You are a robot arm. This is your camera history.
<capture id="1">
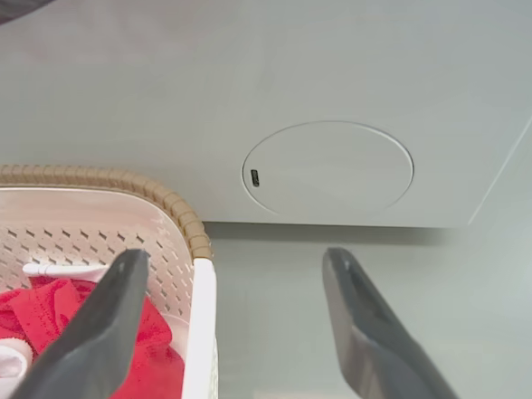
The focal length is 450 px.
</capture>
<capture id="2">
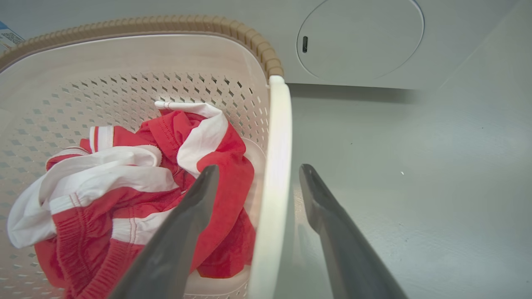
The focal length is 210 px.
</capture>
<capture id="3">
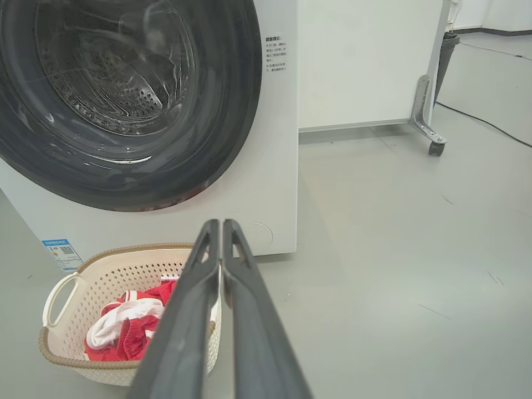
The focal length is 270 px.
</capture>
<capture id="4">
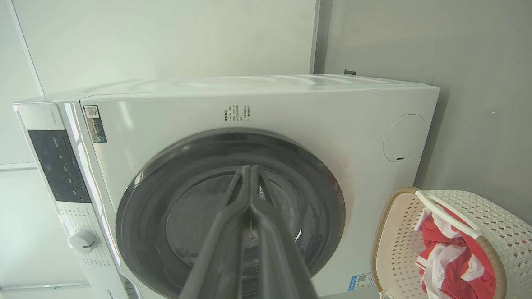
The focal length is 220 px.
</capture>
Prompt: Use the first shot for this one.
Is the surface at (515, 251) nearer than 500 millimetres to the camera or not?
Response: yep

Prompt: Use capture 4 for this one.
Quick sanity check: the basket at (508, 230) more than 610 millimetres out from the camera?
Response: nope

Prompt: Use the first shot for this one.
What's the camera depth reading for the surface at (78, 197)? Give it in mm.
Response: 258

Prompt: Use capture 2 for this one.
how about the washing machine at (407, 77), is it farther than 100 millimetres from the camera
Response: yep

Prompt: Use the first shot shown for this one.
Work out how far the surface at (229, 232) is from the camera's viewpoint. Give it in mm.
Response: 390

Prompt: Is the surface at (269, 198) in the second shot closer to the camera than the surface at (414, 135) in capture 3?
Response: yep

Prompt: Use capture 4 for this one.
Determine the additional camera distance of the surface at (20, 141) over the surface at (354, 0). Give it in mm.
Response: 262

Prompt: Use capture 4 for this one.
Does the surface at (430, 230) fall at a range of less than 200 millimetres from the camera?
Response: nope

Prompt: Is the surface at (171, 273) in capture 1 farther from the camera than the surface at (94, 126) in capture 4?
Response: nope

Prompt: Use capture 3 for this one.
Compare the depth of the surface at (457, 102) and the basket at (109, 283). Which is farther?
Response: surface at (457, 102)

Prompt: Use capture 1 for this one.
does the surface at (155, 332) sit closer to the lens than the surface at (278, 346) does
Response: yep

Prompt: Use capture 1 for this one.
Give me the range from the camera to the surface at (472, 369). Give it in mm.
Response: 305

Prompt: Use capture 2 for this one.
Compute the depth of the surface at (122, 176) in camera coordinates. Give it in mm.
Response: 174

